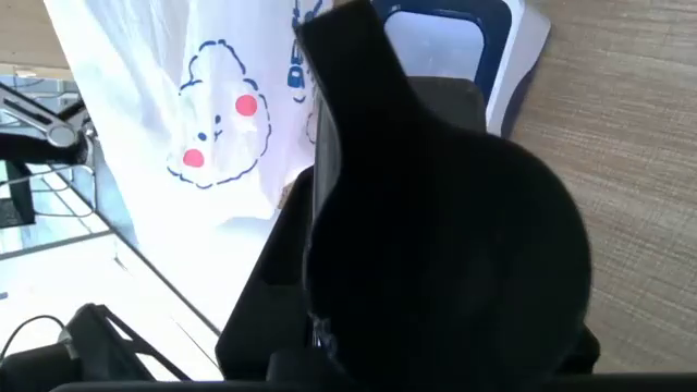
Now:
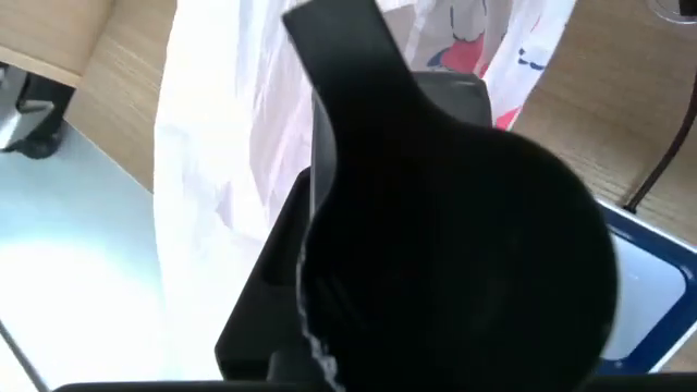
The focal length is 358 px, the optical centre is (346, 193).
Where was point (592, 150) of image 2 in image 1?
out of view
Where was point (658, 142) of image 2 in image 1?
out of view
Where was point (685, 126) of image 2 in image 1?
out of view
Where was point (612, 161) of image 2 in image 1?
out of view
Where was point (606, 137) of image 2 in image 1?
out of view
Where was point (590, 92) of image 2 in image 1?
out of view
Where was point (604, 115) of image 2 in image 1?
out of view
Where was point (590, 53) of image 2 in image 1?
out of view
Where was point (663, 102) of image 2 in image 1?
out of view
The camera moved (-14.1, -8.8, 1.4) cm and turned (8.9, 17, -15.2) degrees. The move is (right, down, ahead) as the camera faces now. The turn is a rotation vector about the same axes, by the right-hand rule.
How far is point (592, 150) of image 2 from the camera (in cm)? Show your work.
Match in image 1: out of view, so can't triangulate
Depth by eye ≈ 24.3 cm
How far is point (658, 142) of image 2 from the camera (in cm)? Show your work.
Match in image 1: out of view, so can't triangulate
Depth by eye ≈ 23.0 cm
